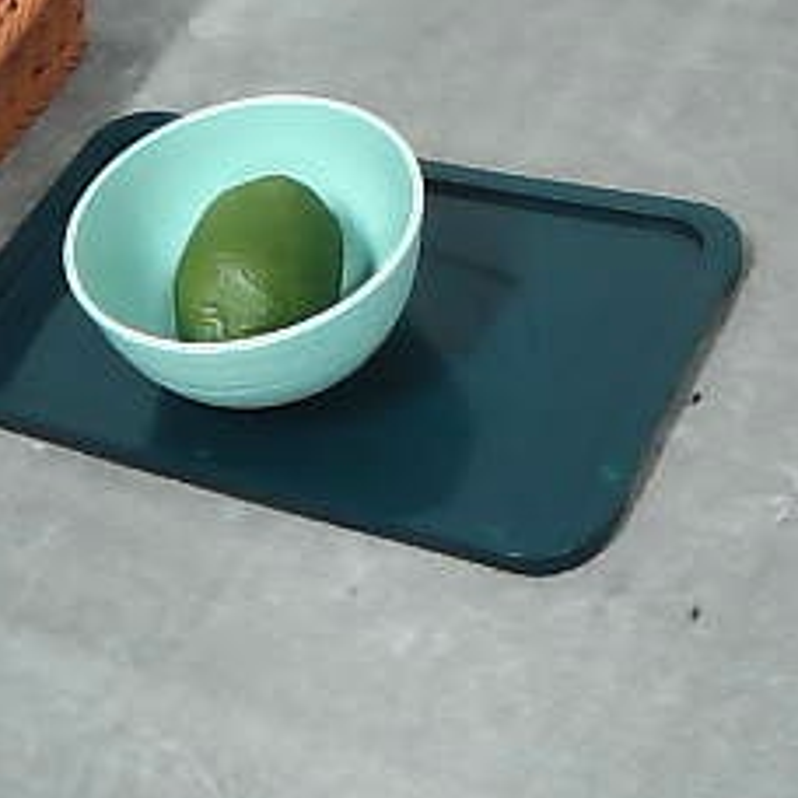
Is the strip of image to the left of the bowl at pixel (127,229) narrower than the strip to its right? yes
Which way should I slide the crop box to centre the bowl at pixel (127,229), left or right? left
